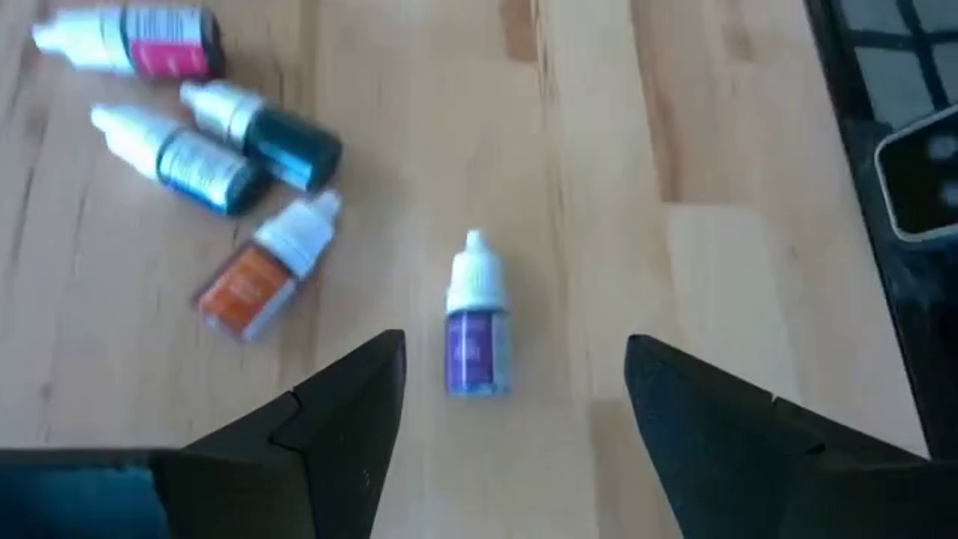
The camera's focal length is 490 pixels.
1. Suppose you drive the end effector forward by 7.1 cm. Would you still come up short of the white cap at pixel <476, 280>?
no
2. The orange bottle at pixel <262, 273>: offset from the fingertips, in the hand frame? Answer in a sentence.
Measured from the fingertips in the gripper frame, the orange bottle at pixel <262, 273> lies 6.9 cm left, 1.1 cm up and 2.5 cm forward.
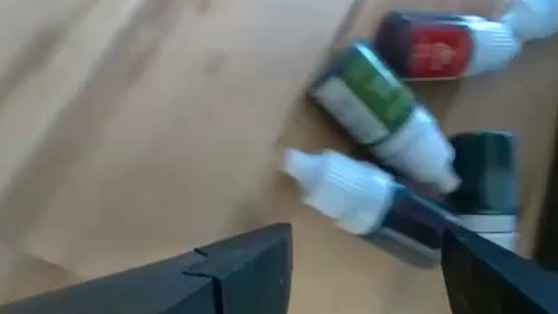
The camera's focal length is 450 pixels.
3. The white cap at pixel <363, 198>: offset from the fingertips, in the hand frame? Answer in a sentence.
Measured from the fingertips in the gripper frame, the white cap at pixel <363, 198> lies 0.3 cm left, 1.0 cm up and 0.3 cm forward.
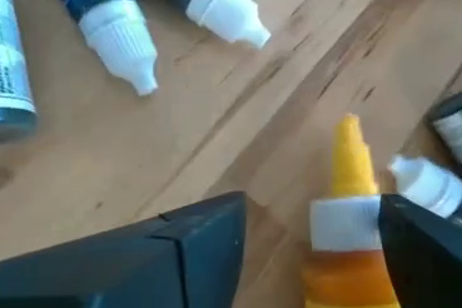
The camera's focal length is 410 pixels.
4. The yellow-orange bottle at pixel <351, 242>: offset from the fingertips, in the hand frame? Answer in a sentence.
Measured from the fingertips in the gripper frame, the yellow-orange bottle at pixel <351, 242> lies 1.0 cm right, 1.1 cm down and 0.0 cm forward.
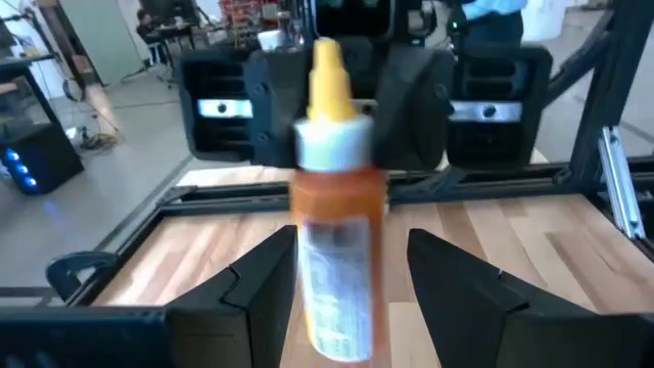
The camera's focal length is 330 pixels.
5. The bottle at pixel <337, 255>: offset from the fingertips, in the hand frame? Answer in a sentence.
Measured from the fingertips in the gripper frame, the bottle at pixel <337, 255> lies 0.7 cm left, 0.6 cm down and 0.3 cm forward.
